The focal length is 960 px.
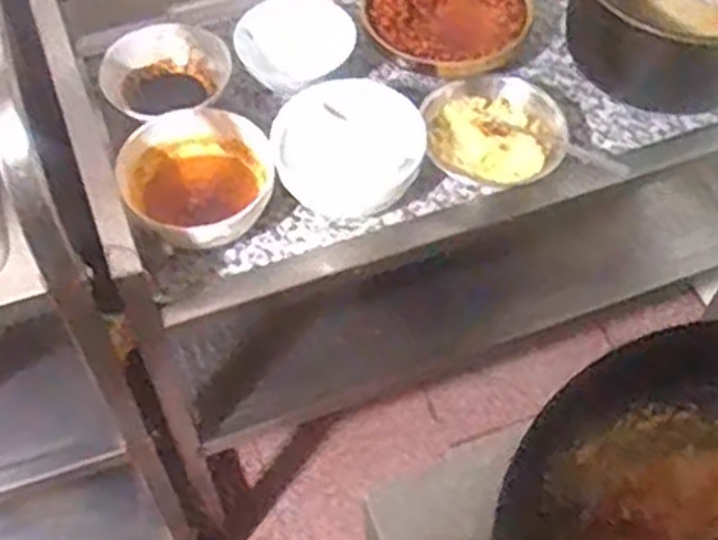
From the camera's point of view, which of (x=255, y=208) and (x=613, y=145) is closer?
(x=255, y=208)

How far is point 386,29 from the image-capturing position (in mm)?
1038

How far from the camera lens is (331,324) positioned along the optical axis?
3.758 ft

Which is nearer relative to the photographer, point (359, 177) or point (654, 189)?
point (359, 177)

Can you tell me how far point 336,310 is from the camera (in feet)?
3.724

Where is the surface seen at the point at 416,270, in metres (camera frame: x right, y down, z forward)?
(0.068, 0.001, 1.126)

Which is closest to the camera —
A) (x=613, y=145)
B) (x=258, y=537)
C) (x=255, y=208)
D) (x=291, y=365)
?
(x=255, y=208)

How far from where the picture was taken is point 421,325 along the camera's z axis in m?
1.234

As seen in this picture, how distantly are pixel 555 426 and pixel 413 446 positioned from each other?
82.8 centimetres

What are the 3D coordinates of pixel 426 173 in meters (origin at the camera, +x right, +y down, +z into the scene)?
(0.067, -0.097, 0.961)

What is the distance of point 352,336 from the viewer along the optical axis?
1181 millimetres

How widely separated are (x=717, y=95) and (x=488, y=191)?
29.1cm

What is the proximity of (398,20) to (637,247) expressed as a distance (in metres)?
0.496

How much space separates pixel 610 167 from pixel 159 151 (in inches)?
17.56

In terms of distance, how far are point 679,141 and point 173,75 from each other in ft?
1.787

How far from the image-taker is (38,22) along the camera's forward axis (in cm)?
99.3

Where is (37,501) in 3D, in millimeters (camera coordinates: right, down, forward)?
(-402, 289, 1216)

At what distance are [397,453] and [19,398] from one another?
65.3 centimetres

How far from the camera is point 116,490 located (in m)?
1.224

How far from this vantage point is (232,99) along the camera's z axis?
0.995 metres

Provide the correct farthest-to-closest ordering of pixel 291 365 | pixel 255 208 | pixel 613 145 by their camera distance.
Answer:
pixel 291 365 > pixel 613 145 > pixel 255 208

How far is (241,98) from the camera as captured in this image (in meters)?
1.004

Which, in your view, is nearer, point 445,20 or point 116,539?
point 445,20
